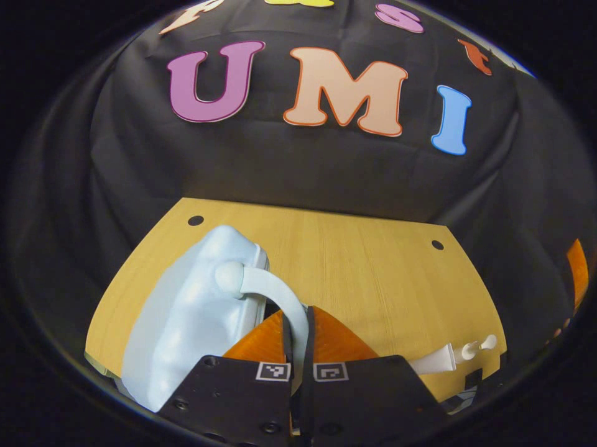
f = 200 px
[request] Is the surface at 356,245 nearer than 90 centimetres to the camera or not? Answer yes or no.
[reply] yes
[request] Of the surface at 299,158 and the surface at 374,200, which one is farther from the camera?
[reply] the surface at 374,200
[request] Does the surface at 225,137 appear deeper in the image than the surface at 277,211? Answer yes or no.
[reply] no
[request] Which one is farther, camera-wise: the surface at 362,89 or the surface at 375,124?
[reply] the surface at 375,124
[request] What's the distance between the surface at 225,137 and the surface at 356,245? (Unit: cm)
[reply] 50.1 centimetres
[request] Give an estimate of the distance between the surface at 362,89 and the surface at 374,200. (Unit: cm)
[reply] 39.1 centimetres
